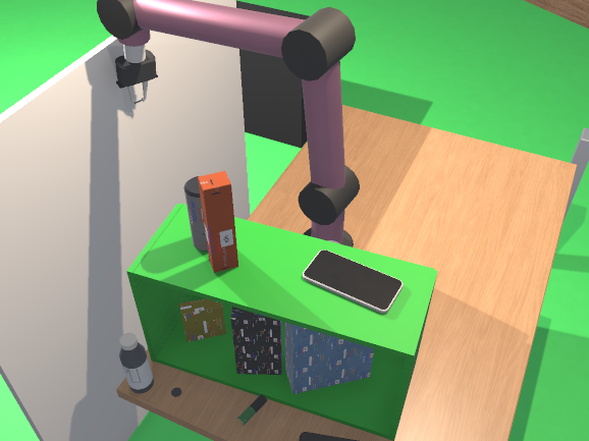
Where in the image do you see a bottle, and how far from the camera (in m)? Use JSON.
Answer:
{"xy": [136, 364], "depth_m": 1.144}

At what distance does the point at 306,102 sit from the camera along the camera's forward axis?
1.199 m

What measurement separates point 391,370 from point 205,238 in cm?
45.8

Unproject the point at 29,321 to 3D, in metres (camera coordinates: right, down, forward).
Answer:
(-0.611, 0.232, 1.444)

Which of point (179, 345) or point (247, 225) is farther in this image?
point (179, 345)

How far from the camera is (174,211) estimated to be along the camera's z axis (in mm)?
1190

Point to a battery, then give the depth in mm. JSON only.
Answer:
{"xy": [252, 409], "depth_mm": 1164}

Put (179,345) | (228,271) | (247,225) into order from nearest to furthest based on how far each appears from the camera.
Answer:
(228,271) < (247,225) < (179,345)

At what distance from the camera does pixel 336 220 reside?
1371 millimetres

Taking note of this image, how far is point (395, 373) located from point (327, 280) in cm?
30.1

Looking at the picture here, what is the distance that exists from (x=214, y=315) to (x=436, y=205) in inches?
26.41

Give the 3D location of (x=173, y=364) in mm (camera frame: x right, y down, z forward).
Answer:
(-240, 285, 1244)

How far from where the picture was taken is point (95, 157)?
1494 mm

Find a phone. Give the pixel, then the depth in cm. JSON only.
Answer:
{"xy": [353, 280], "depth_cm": 105.4}

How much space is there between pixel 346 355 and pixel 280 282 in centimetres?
20.7

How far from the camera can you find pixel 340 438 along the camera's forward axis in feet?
3.718

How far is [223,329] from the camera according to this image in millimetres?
1285

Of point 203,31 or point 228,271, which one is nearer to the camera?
point 228,271

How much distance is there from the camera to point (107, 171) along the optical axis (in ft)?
5.096

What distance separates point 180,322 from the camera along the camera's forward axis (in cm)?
132.0

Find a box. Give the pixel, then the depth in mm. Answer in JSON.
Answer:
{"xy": [218, 220], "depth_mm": 1001}
